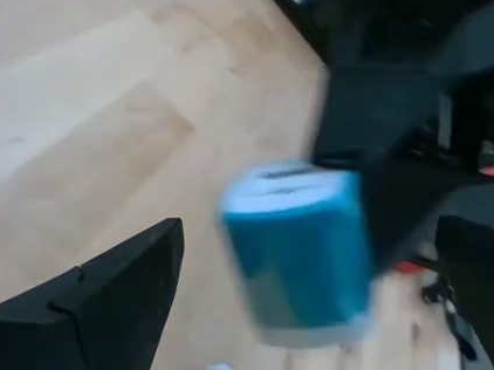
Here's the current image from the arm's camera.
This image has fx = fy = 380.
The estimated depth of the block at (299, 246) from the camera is 7.6 centimeters.
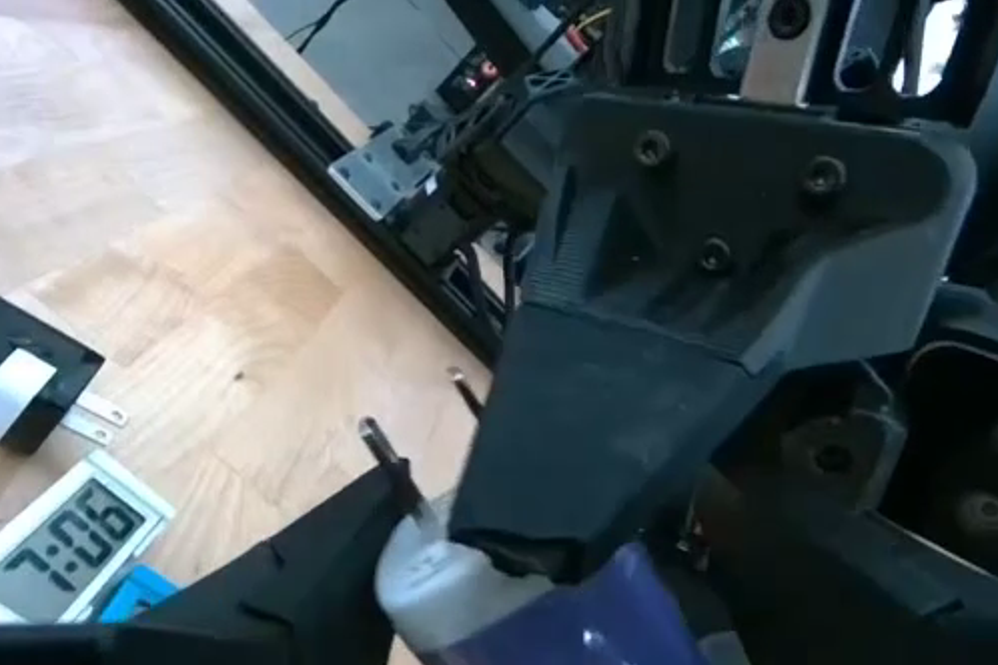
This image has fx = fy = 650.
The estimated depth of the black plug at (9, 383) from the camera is 19.0 centimeters.
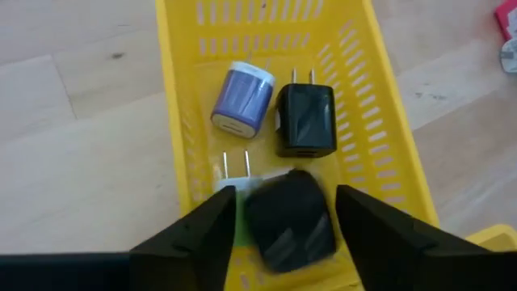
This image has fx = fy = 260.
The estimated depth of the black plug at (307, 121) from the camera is 15.0 centimeters.
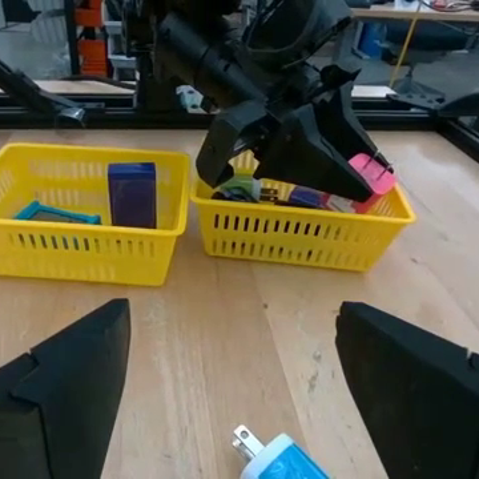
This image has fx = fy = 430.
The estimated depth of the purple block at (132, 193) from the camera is 31.0 centimeters.
